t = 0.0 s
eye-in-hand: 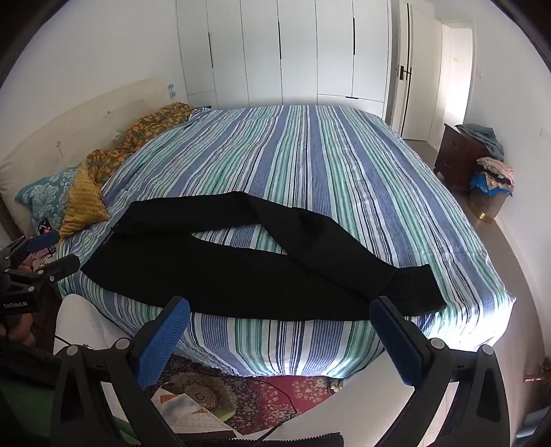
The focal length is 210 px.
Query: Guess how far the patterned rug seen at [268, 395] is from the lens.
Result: 56.7 centimetres
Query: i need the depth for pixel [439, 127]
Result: 210.4 centimetres
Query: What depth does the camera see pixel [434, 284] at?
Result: 31.9 centimetres
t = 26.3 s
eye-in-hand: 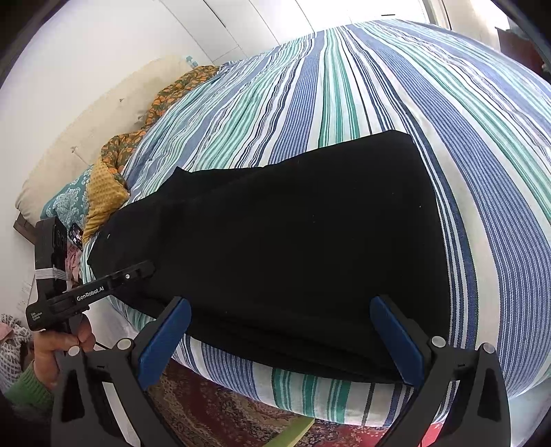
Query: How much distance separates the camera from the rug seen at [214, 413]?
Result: 50.6 centimetres
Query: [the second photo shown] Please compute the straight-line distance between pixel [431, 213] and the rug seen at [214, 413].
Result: 79.8 centimetres
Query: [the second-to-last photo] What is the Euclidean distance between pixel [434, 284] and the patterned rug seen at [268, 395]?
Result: 60.7 centimetres
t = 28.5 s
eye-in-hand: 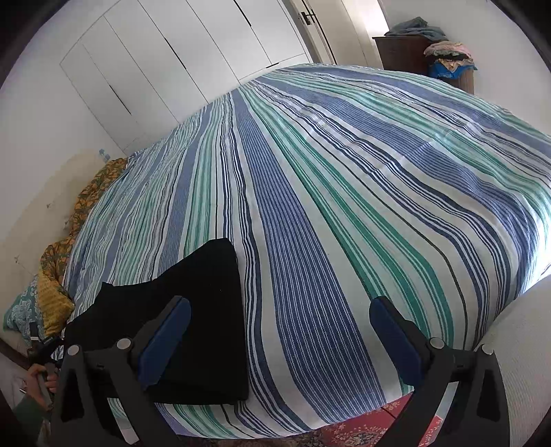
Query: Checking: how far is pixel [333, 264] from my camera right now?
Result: 17.5 centimetres
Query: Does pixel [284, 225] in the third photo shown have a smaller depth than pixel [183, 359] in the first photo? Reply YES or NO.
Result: YES
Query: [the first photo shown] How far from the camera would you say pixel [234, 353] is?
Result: 33.9 centimetres
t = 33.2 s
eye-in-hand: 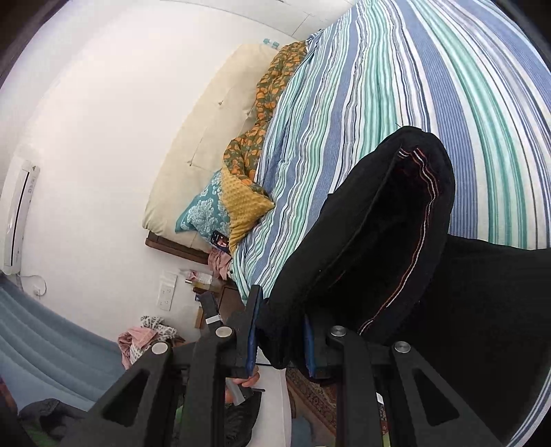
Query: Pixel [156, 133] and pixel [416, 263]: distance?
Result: 137.4 centimetres
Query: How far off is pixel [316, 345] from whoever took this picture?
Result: 7.2 centimetres
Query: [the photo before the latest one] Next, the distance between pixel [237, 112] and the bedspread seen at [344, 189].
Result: 66.7 centimetres
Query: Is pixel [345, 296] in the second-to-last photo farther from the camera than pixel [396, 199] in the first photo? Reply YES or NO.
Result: NO
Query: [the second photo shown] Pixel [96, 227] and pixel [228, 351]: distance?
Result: 74.0 centimetres
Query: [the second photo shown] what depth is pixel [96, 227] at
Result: 54.3 centimetres
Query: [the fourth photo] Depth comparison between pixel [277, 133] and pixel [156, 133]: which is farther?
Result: Pixel [156, 133]
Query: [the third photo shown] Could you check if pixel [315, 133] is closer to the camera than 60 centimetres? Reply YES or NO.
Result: YES
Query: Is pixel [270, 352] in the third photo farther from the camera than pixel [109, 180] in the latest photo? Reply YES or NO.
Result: NO
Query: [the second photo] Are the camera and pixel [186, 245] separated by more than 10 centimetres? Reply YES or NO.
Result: YES
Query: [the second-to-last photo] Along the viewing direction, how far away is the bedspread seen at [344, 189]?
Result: 22.9 centimetres
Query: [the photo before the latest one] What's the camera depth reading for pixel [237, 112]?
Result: 69.2 centimetres
